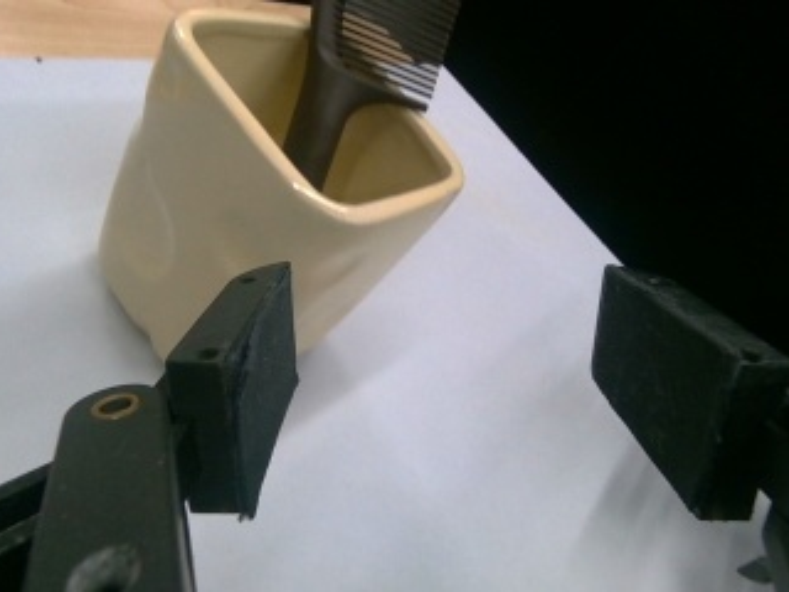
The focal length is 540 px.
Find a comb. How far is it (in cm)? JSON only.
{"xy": [378, 40], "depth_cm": 18.8}
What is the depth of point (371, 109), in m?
0.199
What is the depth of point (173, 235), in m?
0.168
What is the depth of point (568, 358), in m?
0.372
